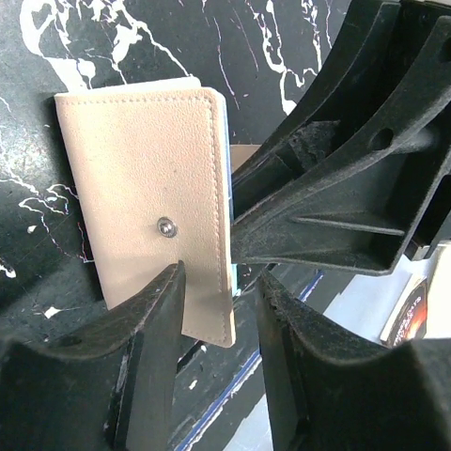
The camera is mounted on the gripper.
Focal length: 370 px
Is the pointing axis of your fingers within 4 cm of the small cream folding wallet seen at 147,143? no
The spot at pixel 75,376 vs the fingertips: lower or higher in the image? lower
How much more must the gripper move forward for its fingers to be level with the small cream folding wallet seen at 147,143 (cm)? 2.8 cm
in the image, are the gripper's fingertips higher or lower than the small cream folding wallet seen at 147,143 lower
